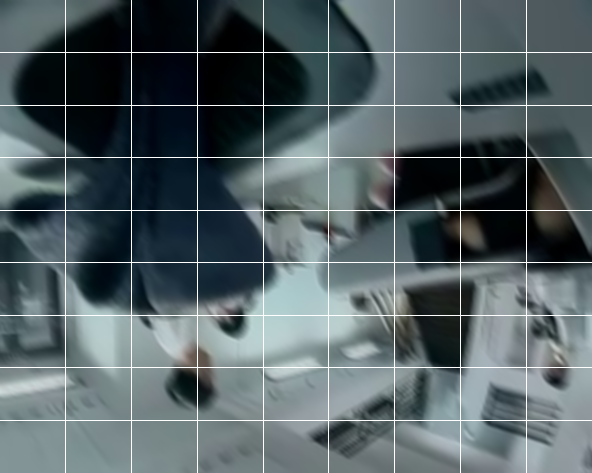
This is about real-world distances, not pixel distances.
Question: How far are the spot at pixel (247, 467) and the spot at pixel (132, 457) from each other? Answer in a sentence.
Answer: Taking depth into account, the spot at pixel (247, 467) and the spot at pixel (132, 457) are 107 cm apart.

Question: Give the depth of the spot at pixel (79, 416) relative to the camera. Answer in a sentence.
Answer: The distance from the camera to the spot at pixel (79, 416) is 255 cm.

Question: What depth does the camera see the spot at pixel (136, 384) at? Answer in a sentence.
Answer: The picture puts the spot at pixel (136, 384) at a depth of 293 cm.

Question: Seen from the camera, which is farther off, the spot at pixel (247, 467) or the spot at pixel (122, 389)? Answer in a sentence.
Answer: Of the spot at pixel (247, 467) and the spot at pixel (122, 389), the more remote from the camera is the spot at pixel (122, 389).

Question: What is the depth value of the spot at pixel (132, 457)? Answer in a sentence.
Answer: Looking through the camera, the spot at pixel (132, 457) is about 206 cm away.

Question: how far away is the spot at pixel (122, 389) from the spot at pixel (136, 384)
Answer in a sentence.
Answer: The direct distance between the spot at pixel (136, 384) and the spot at pixel (122, 389) works out to 19 cm.

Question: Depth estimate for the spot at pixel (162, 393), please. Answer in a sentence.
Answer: The camera depth at the spot at pixel (162, 393) is 318 cm.

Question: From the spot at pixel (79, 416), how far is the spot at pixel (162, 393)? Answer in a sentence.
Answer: The spot at pixel (79, 416) and the spot at pixel (162, 393) sit about 105 cm from each other.

